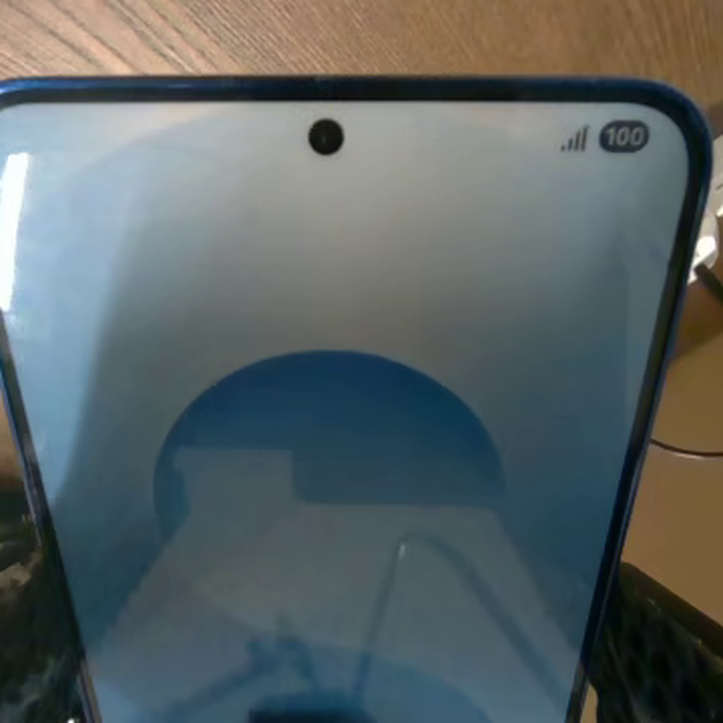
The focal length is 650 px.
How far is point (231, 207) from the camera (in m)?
0.064
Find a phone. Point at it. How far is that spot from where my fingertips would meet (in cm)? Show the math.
Where the fingertips would meet: at (339, 593), depth ≈ 9.5 cm
Phone: at (330, 278), depth ≈ 6.7 cm
Ahead = object depth - fingertip depth = 6.7 - 9.5 = -2.8 cm
Right of the fingertips ≈ -0.1 cm
Down from the fingertips ≈ -4.2 cm
Straight-line distance = sqrt(ahead^2 + right^2 + down^2) = sqrt((-2.8)^2 + (-0.1)^2 + (-4.2)^2) = 5.0 cm
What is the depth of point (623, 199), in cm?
6.3
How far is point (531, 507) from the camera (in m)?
0.078
